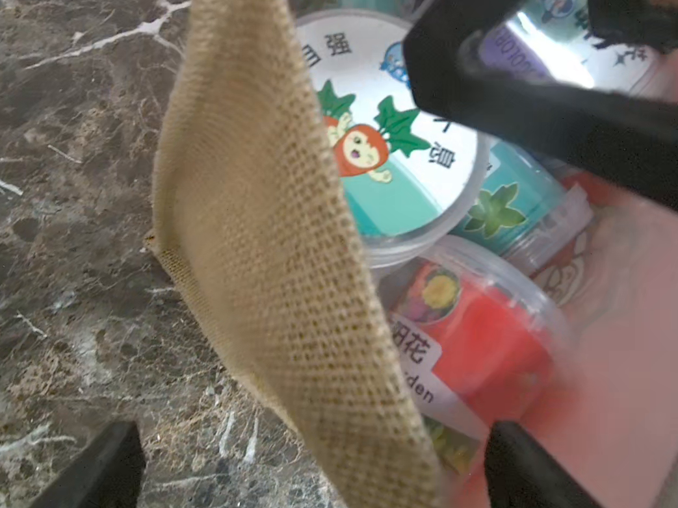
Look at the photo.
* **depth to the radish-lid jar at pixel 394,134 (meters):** 0.14
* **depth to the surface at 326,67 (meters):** 0.14
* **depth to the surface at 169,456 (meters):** 0.27
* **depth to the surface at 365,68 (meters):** 0.14
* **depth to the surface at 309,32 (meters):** 0.14
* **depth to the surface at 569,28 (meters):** 0.18
